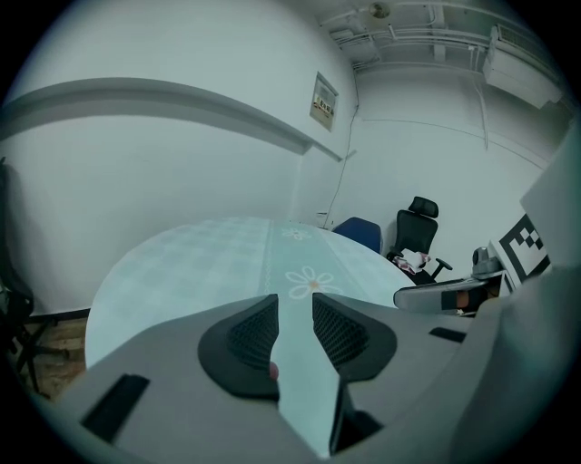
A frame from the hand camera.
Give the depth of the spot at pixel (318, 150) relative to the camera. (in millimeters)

Depth: 1349 mm.

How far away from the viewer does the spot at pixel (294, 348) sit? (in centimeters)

The spot at pixel (294, 348) sits about 17.8 cm away.

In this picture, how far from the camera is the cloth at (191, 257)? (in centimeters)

I'd estimate 33.7 cm.

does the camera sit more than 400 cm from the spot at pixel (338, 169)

No.

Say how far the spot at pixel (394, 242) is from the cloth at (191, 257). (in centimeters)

Somewhere around 189.9 cm.

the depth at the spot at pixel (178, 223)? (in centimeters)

About 76.2 cm from the camera.

